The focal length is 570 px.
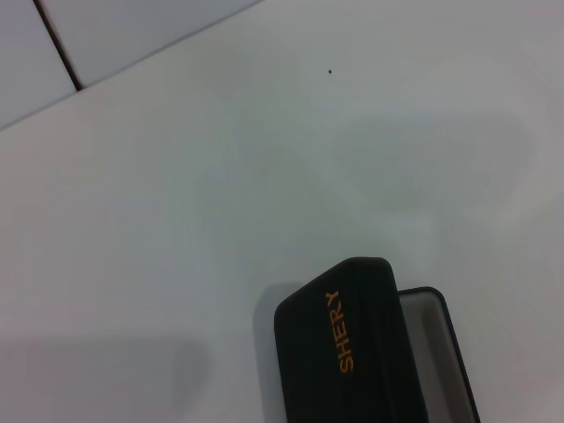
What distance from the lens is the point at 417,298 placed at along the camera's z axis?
27.8 cm

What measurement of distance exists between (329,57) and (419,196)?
0.101m

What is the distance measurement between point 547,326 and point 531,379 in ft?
0.090

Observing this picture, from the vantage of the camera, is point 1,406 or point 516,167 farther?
point 516,167

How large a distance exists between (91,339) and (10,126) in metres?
0.128

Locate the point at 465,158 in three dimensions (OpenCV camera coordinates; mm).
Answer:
(100, -29, 312)

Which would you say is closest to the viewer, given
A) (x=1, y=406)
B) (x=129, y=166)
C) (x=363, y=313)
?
(x=363, y=313)

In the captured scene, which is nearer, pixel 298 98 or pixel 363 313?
pixel 363 313

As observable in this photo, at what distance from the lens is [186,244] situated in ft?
0.936

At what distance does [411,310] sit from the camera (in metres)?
0.275

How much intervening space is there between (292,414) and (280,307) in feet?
0.157

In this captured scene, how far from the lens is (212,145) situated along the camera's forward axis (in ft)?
1.015

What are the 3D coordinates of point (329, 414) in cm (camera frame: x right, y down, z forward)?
(1.8, 7.6, 21.5)

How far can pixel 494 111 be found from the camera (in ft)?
1.071

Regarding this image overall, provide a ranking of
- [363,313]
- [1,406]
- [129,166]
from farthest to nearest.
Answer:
1. [129,166]
2. [1,406]
3. [363,313]

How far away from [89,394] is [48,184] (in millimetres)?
111

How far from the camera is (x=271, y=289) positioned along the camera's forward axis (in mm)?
277

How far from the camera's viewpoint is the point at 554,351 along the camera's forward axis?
0.270 metres

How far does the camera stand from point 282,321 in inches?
10.23

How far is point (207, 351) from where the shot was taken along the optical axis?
264 millimetres

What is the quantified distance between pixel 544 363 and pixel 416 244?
0.079 m

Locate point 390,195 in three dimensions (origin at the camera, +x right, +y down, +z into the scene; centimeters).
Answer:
(5.7, -0.9, 30.1)
